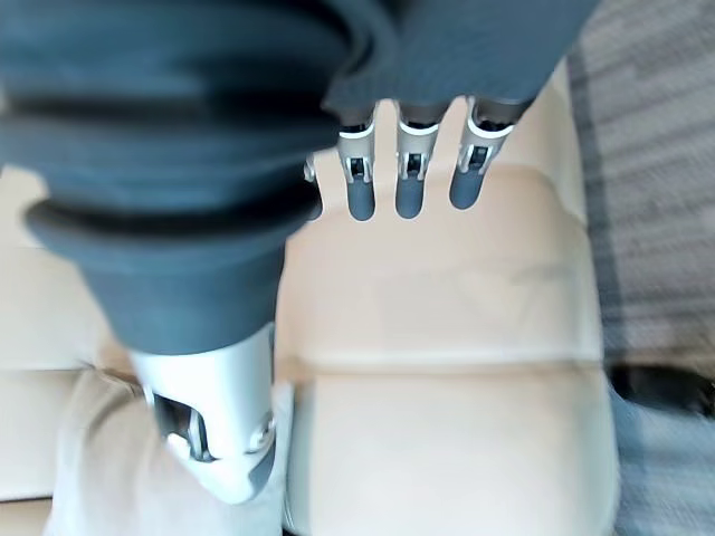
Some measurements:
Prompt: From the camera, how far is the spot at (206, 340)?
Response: 68 mm

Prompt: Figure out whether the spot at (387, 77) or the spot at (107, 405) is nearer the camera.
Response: The spot at (387, 77)

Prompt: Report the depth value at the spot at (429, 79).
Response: 68 mm

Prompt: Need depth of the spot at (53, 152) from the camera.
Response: 42 mm

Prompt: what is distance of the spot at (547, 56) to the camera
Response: 66 mm

